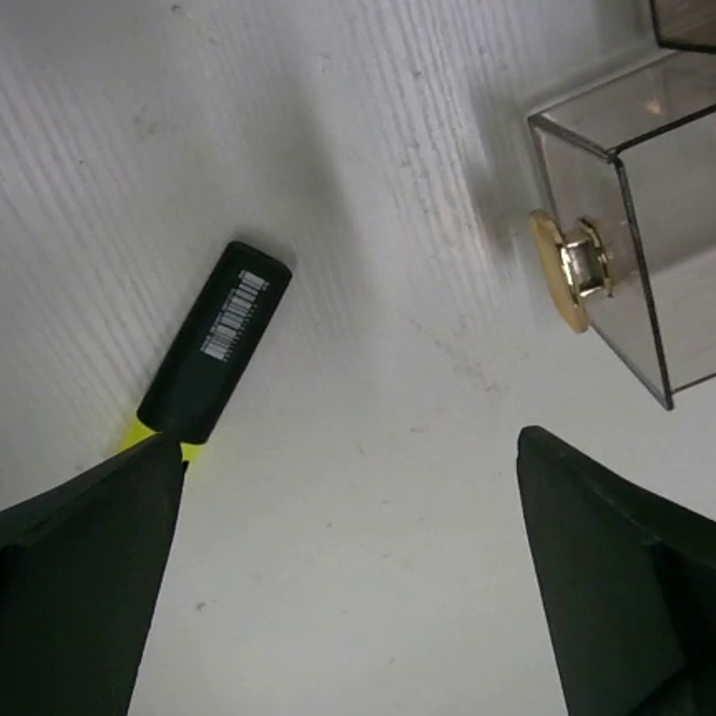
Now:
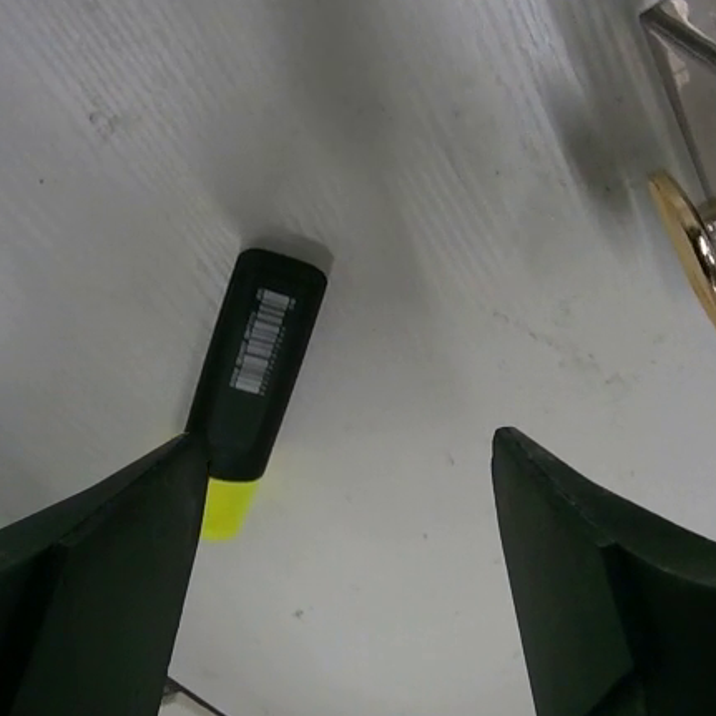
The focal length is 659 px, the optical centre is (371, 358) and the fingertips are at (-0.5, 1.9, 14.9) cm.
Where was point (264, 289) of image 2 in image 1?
[246, 271]
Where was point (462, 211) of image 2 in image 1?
[397, 236]
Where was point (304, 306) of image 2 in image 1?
[273, 291]
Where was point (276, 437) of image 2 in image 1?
[225, 407]
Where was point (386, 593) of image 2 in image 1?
[286, 587]
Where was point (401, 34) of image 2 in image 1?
[373, 103]
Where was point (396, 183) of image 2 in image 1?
[353, 208]
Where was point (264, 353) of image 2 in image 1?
[235, 324]
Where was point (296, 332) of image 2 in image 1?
[262, 313]
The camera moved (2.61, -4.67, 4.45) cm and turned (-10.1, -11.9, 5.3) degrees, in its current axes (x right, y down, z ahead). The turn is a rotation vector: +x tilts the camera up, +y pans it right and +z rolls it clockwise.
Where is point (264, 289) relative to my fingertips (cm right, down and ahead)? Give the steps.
In image 1: (246, 271)
Lens distortion: small
With the camera's turn undone = (246, 271) rotated by (10.1, 11.9, -5.3) degrees = (369, 157)
Shift in y = 157 − 289 = -132 px
Pixels from centre = 157 − 358 = -201 px
Depth = (focal length × move down − pixels from centre × move ahead) ÷ shift = (659 × (-4.67) − (-201) × 4.45) ÷ (-132) = (-3077.53 − (-894.45)) ÷ (-132) = -2183.08 ÷ (-132) = 16.5 cm
Right of the camera = (x − centre x) × depth ÷ focal length = (264 − 371) × 16.5 ÷ 659 = -2.7 cm
Down from the camera = (y − centre y) × depth ÷ focal length = (289 − 358) × 16.5 ÷ 659 = -1.7 cm
Offset = (right, down, depth) − fingertips = (-2.7, -1.7, 16.5) − (-0.5, 1.9, 14.9) = (-2.2, -3.6, 1.6) cm
Between the fingers? no
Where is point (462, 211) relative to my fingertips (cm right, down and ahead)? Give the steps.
In image 1: (397, 236)
Lens distortion: small
With the camera's turn undone = (397, 236) rotated by (10.1, 11.9, -5.3) degrees = (524, 96)
Shift in y = 96 − 211 = -115 px
Pixels from centre = 96 − 358 = -262 px
Depth = (focal length × move down − pixels from centre × move ahead) ÷ shift = (659 × (-4.67) − (-262) × 4.45) ÷ (-115) = (-3077.53 − (-1165.9)) ÷ (-115) = -1911.63 ÷ (-115) = 16.6 cm
Right of the camera = (x − centre x) × depth ÷ focal length = (462 − 371) × 16.6 ÷ 659 = 2.3 cm
Down from the camera = (y − centre y) × depth ÷ focal length = (211 − 358) × 16.6 ÷ 659 = -3.7 cm
Offset = (right, down, depth) − fingertips = (2.3, -3.7, 16.6) − (-0.5, 1.9, 14.9) = (2.8, -5.6, 1.7) cm
Between the fingers? no
